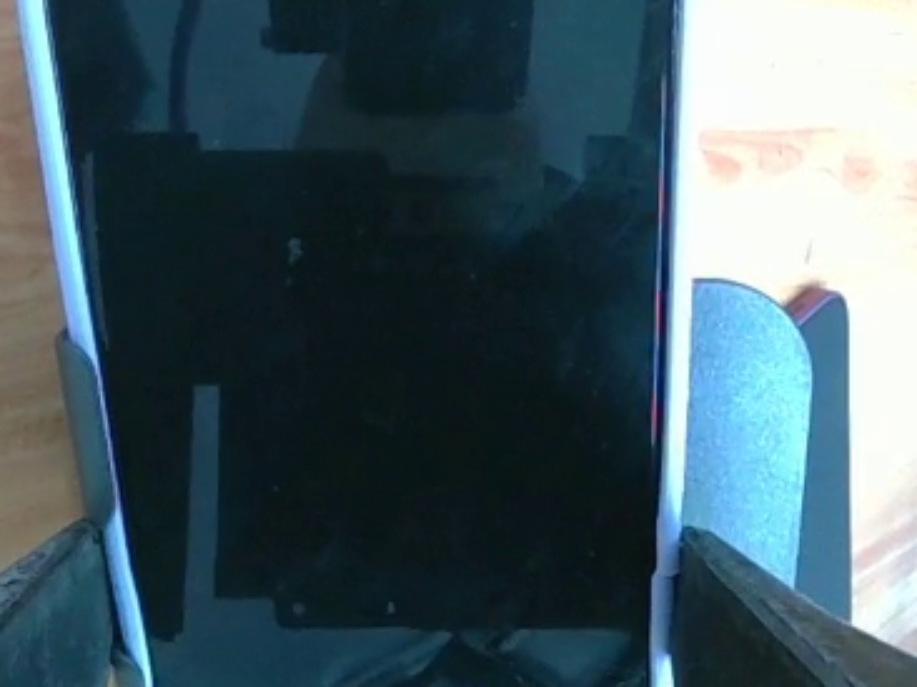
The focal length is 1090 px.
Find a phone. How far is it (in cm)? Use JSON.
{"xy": [352, 11], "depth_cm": 12.0}
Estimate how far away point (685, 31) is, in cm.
12.2
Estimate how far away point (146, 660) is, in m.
0.145
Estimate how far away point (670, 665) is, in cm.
14.7
